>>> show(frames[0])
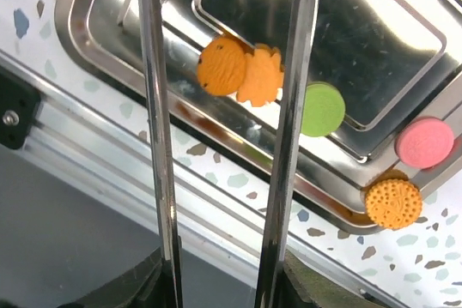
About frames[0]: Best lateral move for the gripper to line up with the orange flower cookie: right.
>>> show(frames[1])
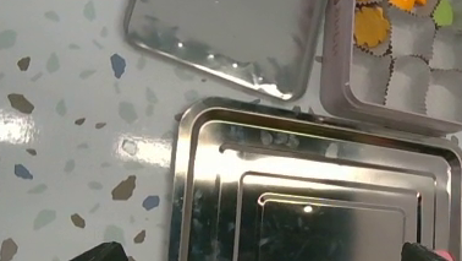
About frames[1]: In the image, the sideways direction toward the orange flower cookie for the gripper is right.
